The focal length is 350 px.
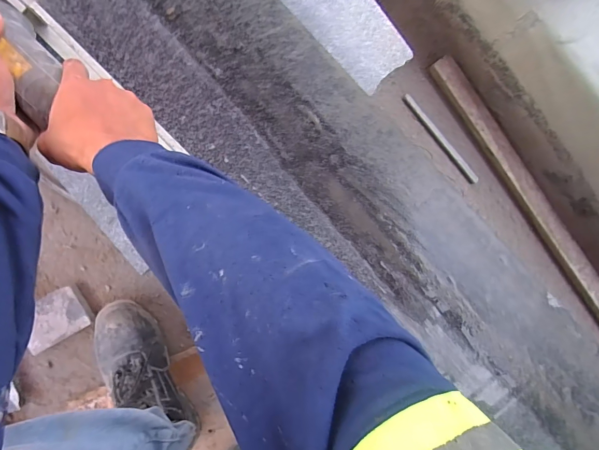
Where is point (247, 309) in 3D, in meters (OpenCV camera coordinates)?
(-0.028, 0.046, 0.189)

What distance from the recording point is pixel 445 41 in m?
0.631

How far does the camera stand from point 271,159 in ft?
1.386

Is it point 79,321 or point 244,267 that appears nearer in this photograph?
point 244,267

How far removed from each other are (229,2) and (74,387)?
0.677 metres

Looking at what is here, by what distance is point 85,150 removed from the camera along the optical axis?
267mm

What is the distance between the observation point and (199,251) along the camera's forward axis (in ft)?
0.681

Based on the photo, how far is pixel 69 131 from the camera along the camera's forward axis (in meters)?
0.276

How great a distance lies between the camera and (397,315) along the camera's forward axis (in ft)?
1.447

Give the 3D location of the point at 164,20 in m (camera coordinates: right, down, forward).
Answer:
(-0.159, -0.240, 0.406)

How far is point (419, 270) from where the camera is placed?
436mm

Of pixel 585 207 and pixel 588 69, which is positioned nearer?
pixel 588 69

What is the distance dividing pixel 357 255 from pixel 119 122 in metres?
0.294

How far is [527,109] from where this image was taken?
59.8 centimetres

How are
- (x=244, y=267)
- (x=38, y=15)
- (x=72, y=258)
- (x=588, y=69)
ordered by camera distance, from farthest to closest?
(x=72, y=258) > (x=588, y=69) > (x=38, y=15) > (x=244, y=267)

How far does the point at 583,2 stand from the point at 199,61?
511 millimetres

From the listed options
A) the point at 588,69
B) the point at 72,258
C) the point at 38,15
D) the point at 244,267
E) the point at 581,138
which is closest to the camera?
the point at 244,267

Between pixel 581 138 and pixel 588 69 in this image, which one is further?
pixel 581 138

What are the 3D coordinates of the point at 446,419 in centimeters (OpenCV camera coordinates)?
(6.4, 8.4, 14.9)

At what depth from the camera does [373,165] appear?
1.407 ft

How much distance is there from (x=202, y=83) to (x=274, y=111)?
9.1 cm

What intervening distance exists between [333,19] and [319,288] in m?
0.397

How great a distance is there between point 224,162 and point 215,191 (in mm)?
204
